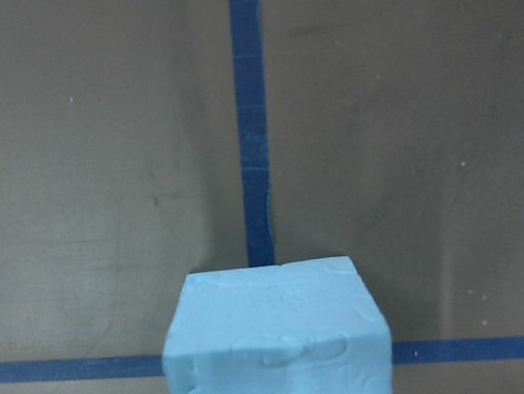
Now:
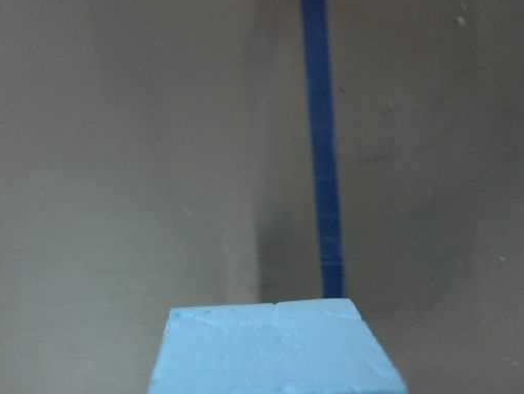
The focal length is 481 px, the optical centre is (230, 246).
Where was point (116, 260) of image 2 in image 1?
out of view
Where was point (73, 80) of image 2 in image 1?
out of view
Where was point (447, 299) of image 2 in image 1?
[395, 214]
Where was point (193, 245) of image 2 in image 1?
[80, 143]
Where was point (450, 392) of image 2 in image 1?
[394, 326]
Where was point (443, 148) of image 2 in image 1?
[397, 16]
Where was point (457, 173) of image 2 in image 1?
[413, 51]
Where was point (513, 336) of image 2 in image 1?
[469, 260]
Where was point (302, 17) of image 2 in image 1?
out of view
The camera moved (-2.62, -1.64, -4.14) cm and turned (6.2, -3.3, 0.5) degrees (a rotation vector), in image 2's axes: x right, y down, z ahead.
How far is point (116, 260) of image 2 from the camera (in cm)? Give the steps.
In image 1: out of view, so can't triangulate
Depth ≈ 22.0 cm
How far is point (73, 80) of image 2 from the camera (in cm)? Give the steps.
In image 1: out of view, so can't triangulate
Depth ≈ 20.6 cm
